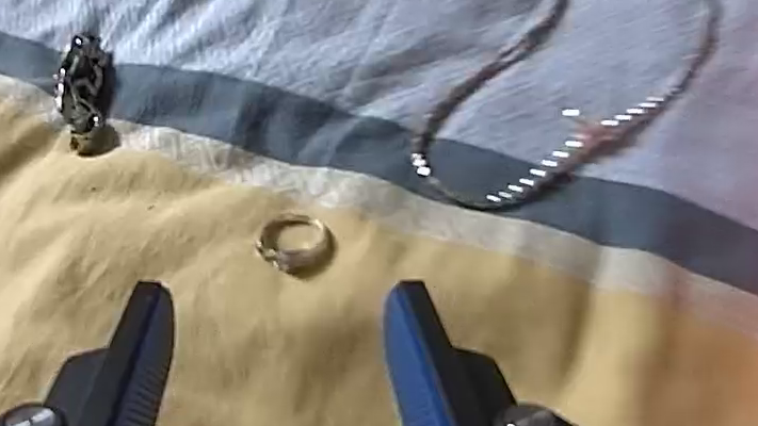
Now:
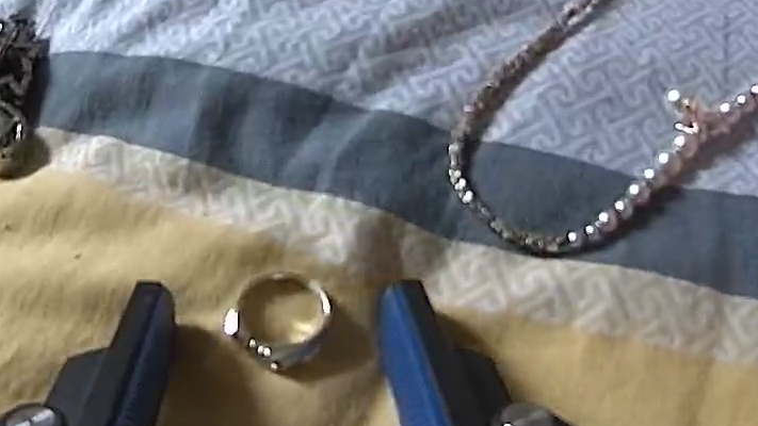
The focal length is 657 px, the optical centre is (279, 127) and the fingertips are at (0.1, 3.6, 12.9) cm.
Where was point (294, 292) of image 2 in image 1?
[300, 225]
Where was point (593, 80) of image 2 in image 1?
[516, 101]
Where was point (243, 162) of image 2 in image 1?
[270, 148]
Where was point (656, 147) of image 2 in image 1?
[557, 147]
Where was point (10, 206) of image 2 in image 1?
[94, 173]
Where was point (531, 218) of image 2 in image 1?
[466, 186]
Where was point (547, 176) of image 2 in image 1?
[479, 162]
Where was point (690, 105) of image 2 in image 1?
[585, 121]
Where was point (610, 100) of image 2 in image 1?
[527, 115]
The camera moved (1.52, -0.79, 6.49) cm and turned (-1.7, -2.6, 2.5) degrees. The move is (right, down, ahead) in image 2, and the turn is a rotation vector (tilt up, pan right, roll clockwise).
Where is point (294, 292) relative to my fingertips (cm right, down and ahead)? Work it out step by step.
In image 1: (300, 225)
Lens distortion: small
With the camera's turn undone = (300, 225) rotated by (1.7, 2.6, -2.5) degrees = (334, 204)
Parallax in y = 204 - 292 = -88 px
Pixels from centre = 204 - 127 = 77 px
Depth = (focal length * move down - pixels from centre * move ahead) / parallax = (657 * (-0.79) - 77 * 6.49) / (-88) = (-519.03 - 499.73) / (-88) = -1018.76 / (-88) = 11.6 cm
Right of the camera = (x - centre x) * depth / focal length = (294 - 279) * 11.6 / 657 = 0.3 cm
Down from the camera = (y - centre y) * depth / focal length = (292 - 127) * 11.6 / 657 = 2.9 cm
From the fingertips = (right, down, depth) - fingertips = (0.3, 2.9, 11.6) - (0.1, 3.6, 12.9) = (0.2, -0.7, -1.3) cm
Between the fingers? yes
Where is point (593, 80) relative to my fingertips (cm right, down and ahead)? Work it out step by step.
In image 1: (516, 101)
Lens distortion: too large to triangulate
Depth ≈ 14.0 cm
Right of the camera ≈ 7.3 cm
Down from the camera ≈ -1.1 cm
From the fingertips = (right, down, depth) - fingertips = (7.3, -1.1, 14.0) - (0.1, 3.6, 12.9) = (7.2, -4.7, 1.1) cm
Between the fingers? no
